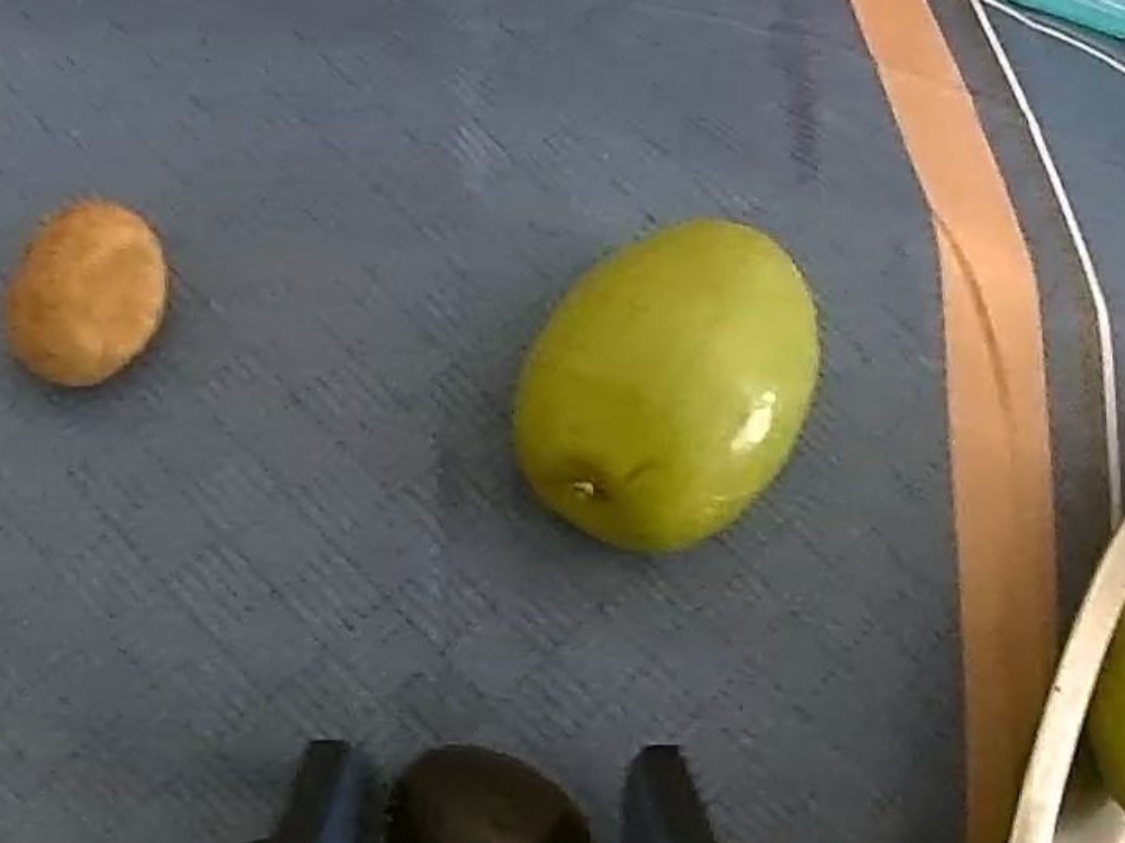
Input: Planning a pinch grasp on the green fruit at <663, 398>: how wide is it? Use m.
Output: 0.036 metres
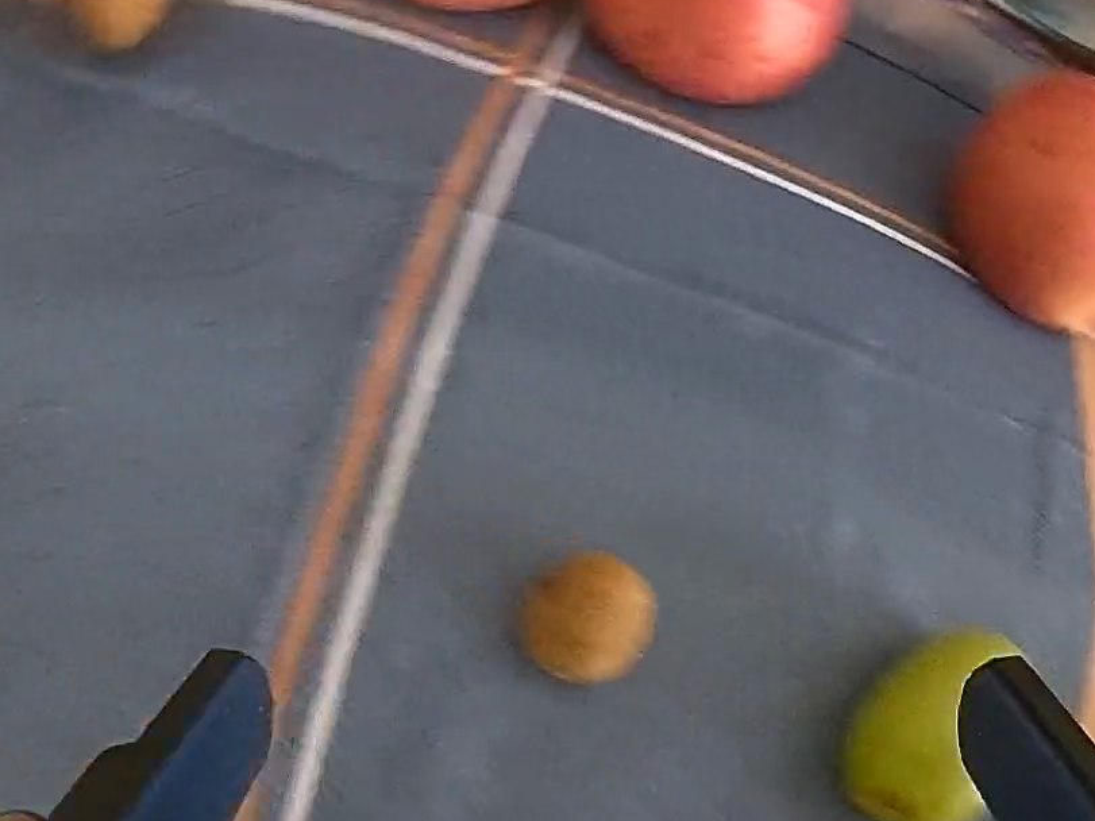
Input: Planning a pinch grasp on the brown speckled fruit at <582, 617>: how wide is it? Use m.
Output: 0.026 metres
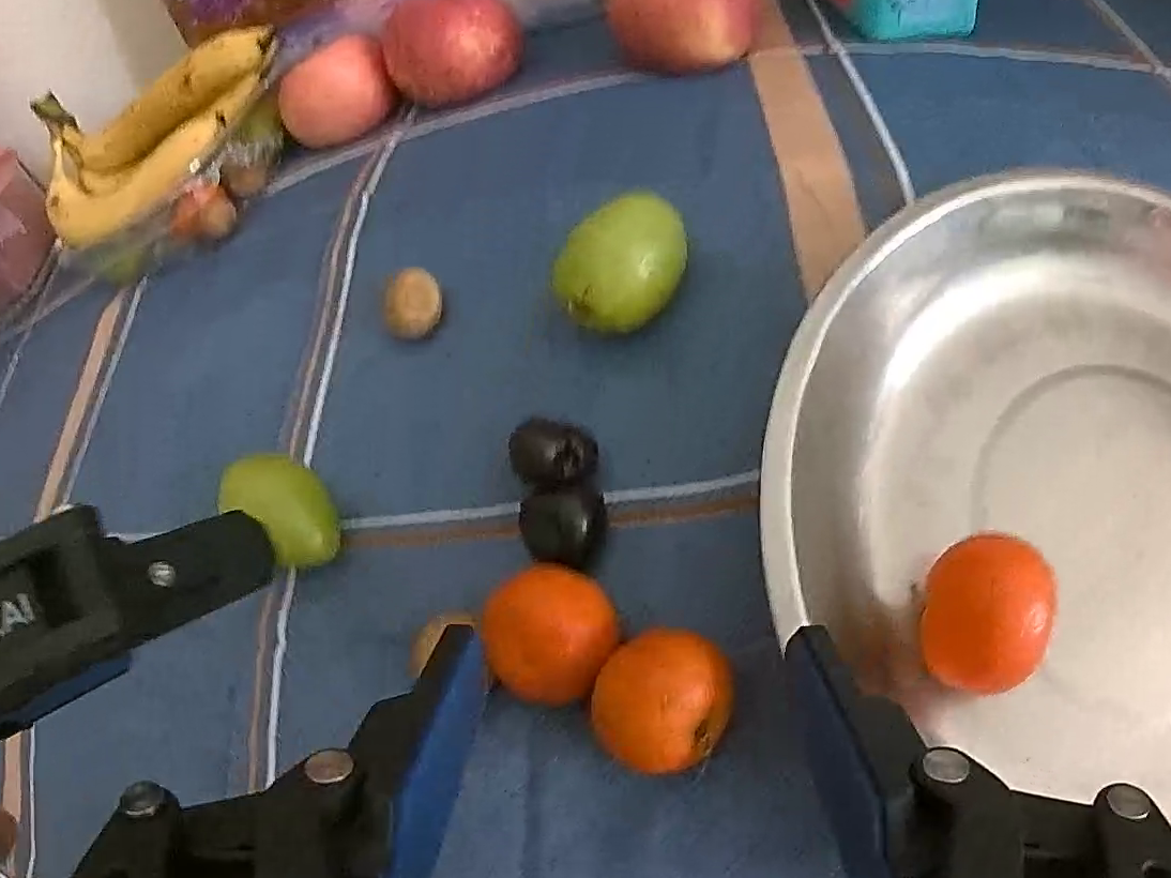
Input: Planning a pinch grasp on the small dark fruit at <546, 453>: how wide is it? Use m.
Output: 0.025 metres
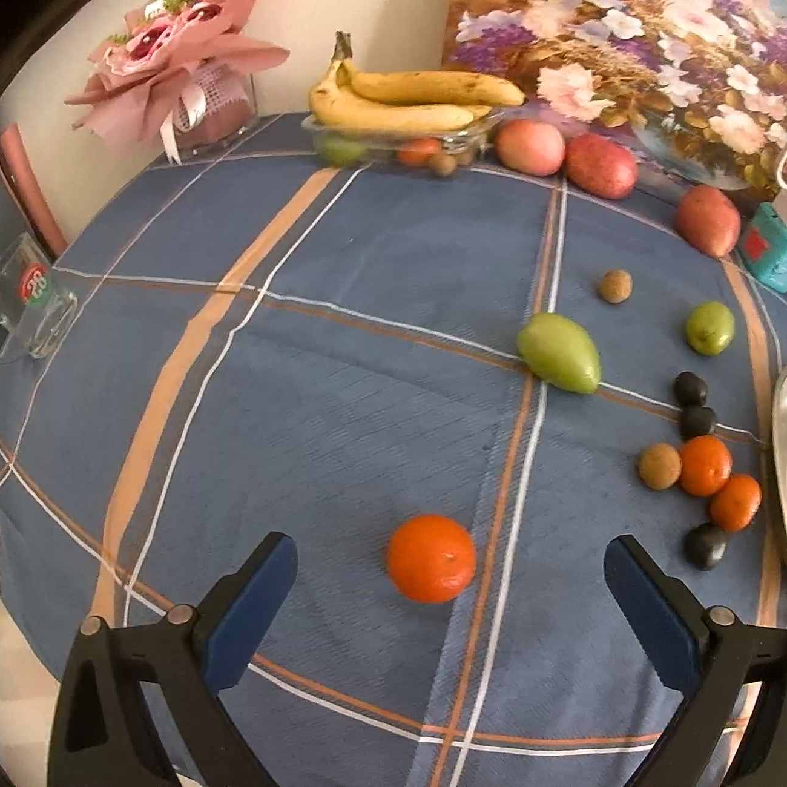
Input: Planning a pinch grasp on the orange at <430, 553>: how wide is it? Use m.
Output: 0.037 metres
